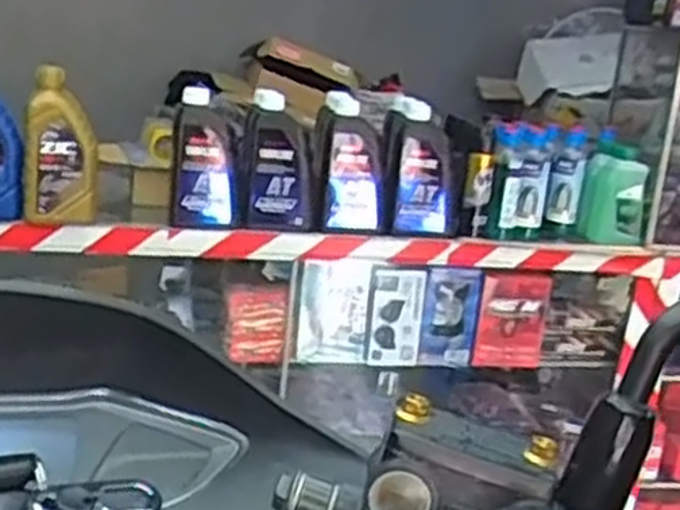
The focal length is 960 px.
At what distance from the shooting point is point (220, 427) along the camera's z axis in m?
0.528

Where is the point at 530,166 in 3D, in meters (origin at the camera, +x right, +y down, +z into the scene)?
(0.330, -0.153, 1.681)

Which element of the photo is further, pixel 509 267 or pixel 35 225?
pixel 509 267

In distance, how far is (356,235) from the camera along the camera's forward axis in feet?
5.399

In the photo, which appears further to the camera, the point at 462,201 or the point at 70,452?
the point at 462,201

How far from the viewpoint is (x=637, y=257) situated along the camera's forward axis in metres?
1.805

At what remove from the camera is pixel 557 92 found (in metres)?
2.760

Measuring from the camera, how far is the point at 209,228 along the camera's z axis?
1589 mm

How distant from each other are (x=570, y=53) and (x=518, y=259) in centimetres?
122.9

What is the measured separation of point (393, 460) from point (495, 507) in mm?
33

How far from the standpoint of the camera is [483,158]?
5.451 feet

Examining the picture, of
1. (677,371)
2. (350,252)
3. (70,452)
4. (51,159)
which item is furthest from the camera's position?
(677,371)

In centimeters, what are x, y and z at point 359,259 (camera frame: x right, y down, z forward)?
(3.3, 0.8, 164.9)

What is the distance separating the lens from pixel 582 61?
2.733 meters

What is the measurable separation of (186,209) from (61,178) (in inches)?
8.21

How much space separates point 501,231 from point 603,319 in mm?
291

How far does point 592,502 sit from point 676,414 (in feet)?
5.711

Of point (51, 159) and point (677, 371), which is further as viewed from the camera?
point (677, 371)

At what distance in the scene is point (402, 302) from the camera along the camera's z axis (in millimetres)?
1669

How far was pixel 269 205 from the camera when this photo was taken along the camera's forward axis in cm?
159.8

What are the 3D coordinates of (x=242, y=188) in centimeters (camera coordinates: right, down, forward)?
(-16.0, -11.0, 157.7)

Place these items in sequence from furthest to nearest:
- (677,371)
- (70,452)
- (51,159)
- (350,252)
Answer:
(677,371)
(350,252)
(51,159)
(70,452)

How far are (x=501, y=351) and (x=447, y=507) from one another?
1505 mm
